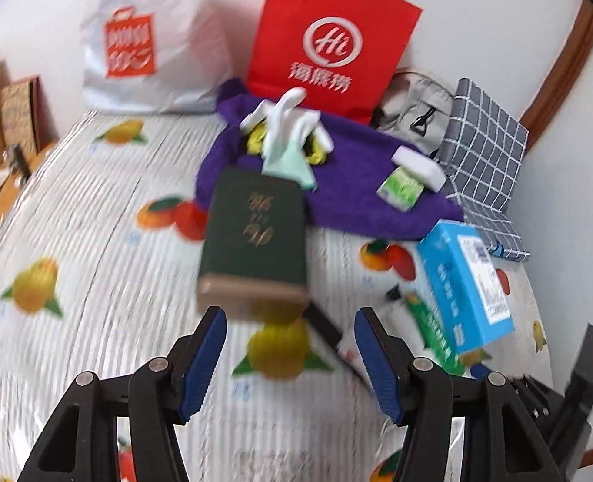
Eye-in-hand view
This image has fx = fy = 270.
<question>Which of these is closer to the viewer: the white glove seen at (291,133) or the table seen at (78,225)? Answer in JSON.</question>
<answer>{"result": "table"}</answer>
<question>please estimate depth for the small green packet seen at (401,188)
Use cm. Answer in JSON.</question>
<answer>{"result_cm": 35.7}</answer>
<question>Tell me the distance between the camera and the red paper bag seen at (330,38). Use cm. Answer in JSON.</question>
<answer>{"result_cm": 30.9}</answer>
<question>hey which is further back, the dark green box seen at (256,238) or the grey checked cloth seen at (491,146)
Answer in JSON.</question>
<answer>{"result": "grey checked cloth"}</answer>
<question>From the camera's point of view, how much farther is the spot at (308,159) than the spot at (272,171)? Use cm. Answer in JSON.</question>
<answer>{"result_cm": 4.7}</answer>
